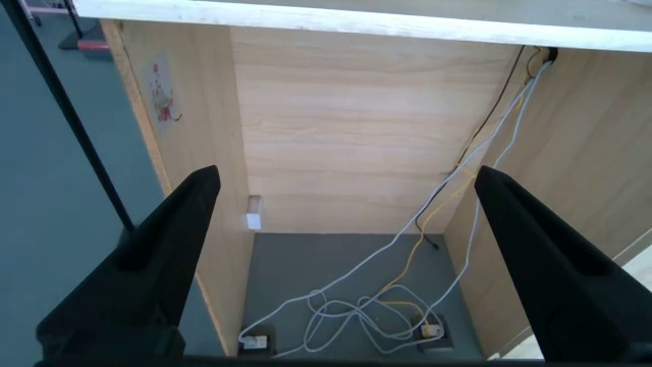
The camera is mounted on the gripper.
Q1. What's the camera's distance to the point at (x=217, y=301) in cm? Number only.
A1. 74.6

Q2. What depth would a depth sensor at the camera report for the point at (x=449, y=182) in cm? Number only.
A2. 113.4

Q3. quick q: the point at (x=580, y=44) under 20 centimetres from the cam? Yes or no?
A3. No.

